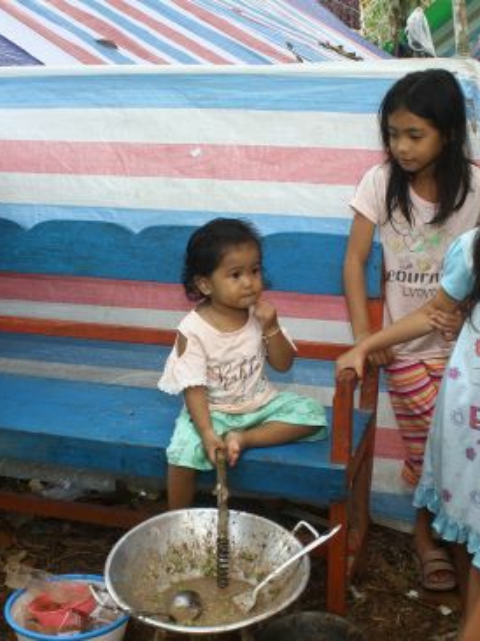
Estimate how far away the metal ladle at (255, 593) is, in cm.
224.7
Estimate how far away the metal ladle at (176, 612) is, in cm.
230.3
